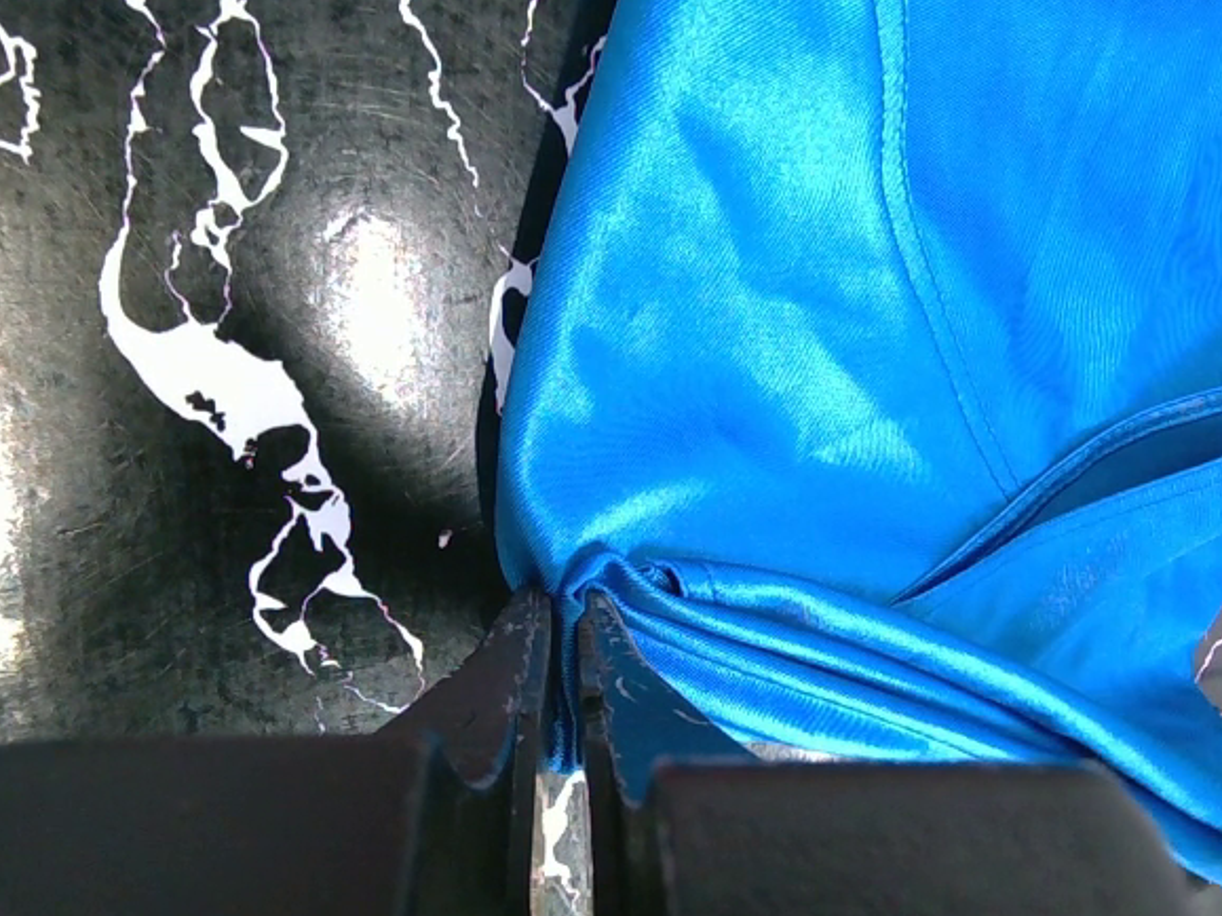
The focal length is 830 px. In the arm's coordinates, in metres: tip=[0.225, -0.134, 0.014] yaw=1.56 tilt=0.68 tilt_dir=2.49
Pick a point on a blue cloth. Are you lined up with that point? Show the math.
Blue cloth: at (881, 391)
Going straight down, the gripper lands at: (570, 610)
Error right in the picture ≈ 0.072 m
Error up in the picture ≈ 0.034 m
Picture right, in the arm's axes = (cos(yaw), sin(yaw)) = (cos(1.56), sin(1.56)) = (0.011, 1.000)
Picture up, in the arm's axes = (-sin(yaw), cos(yaw)) = (-1.000, 0.011)
Move = error right × picture right + error up × picture up = 0.072 × (0.011, 1.000) + 0.034 × (-1.000, 0.011) = (-0.033, 0.072) m
New position = tip + move = (0.225, -0.134) + (-0.033, 0.072) = (0.192, -0.062) m
Distance to move = √((-0.033)² + 0.072²) = 0.079 m
Lined up (within 0.02 m)? 0.079 ≥ 0.02, so no
